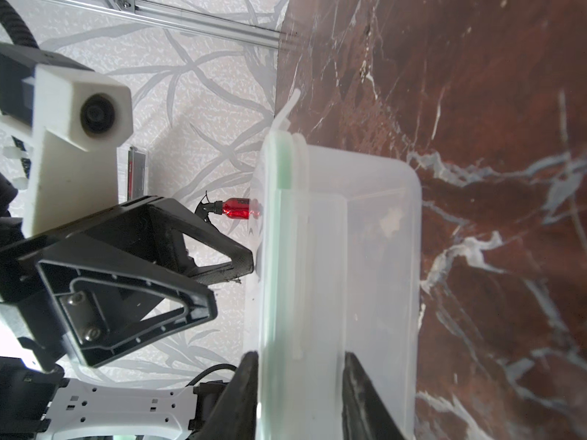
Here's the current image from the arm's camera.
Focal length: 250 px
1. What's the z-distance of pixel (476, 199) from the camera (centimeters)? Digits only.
9.1
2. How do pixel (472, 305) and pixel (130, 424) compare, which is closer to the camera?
pixel (472, 305)
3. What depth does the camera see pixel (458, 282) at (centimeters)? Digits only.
9.6
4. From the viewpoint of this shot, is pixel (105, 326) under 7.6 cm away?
No.
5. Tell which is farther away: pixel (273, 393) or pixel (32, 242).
pixel (32, 242)
